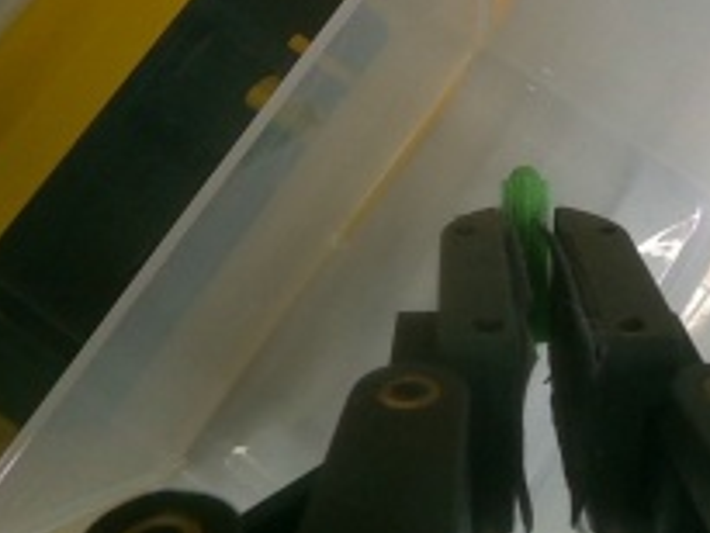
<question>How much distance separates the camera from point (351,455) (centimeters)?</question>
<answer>6.2</answer>
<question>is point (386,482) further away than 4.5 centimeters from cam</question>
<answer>Yes</answer>
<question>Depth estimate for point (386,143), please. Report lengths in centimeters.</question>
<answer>17.5</answer>
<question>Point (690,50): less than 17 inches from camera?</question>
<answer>Yes</answer>
